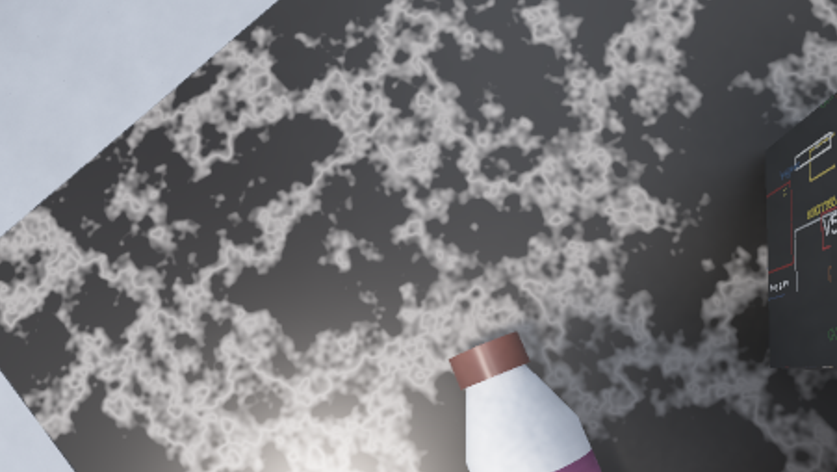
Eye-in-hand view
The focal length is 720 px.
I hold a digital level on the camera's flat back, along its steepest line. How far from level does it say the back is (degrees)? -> 13°
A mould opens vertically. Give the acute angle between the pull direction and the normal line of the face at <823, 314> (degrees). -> 90°
